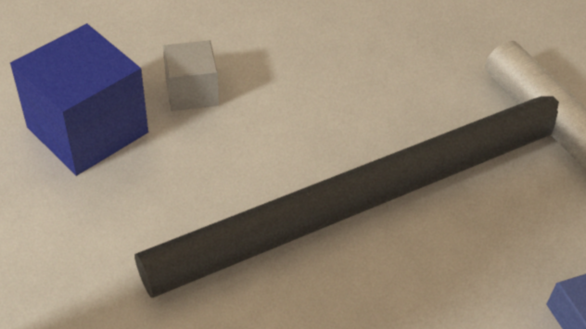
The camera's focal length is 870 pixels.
Between the hammer at 401,174 and the block at 191,75, what's the distance? Tell me briefly.
distance from the hammer at 401,174 to the block at 191,75 is roughly 0.141 m
Between pixel 6,63 and pixel 159,174, what's the distance? Tell me briefly.
distance from pixel 6,63 to pixel 159,174 is roughly 0.145 m
Between pixel 524,191 and pixel 20,60, what's the distance? Tell me briefly.
distance from pixel 524,191 to pixel 20,60 is roughly 0.302 m
